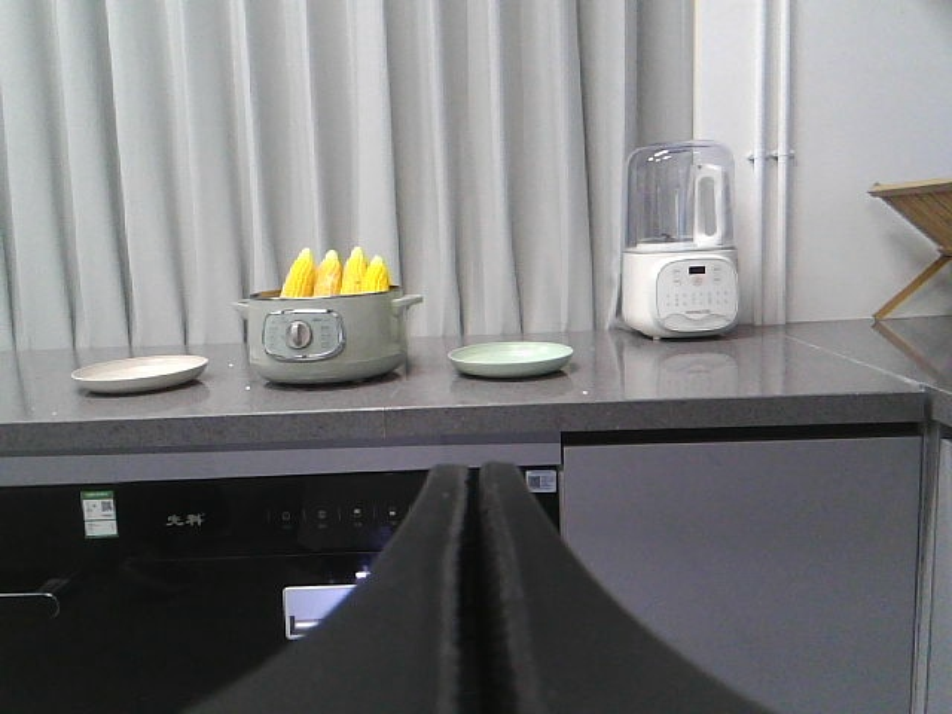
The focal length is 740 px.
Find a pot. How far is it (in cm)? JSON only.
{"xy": [338, 338], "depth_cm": 105.2}
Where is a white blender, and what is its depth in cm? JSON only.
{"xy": [679, 259], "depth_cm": 133.8}
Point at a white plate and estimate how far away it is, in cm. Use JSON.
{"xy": [113, 372], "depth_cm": 120.5}
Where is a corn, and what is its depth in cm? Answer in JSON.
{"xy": [299, 283], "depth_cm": 120.0}
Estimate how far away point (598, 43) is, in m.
1.50
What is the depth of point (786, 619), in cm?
99.4
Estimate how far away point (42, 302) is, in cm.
160.0
